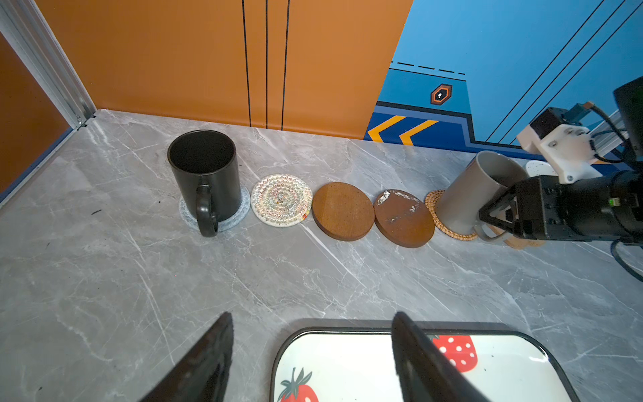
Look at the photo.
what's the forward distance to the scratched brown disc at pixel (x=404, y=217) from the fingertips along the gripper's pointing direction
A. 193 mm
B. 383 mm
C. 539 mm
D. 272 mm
D
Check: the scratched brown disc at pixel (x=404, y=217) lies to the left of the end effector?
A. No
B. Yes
A
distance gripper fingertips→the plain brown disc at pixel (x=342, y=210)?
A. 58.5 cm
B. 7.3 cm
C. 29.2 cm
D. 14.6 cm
C
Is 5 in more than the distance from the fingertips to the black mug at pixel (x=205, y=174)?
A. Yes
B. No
B
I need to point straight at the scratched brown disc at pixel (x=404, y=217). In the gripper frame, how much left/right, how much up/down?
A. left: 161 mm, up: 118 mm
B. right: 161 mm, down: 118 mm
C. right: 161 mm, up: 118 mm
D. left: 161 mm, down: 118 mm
B
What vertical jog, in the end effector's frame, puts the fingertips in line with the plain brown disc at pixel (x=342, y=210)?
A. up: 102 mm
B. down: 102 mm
B
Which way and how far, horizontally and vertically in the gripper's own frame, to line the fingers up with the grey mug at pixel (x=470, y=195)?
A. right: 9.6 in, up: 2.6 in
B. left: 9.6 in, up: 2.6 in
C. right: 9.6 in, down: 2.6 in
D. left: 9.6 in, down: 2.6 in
C
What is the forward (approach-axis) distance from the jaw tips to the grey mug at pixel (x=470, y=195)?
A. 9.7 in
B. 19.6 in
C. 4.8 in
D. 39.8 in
A
